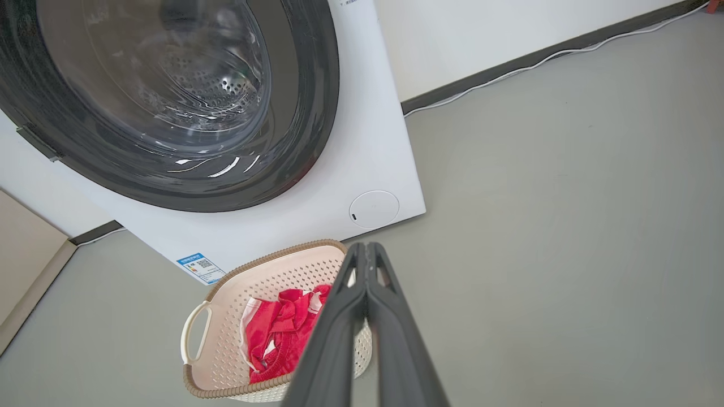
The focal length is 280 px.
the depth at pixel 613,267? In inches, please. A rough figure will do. 16 in
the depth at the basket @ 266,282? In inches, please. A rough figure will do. 22 in
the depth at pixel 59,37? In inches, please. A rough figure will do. 13 in
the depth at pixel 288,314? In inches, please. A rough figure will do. 21 in
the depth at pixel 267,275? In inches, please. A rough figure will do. 21 in
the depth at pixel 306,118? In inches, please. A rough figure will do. 16 in
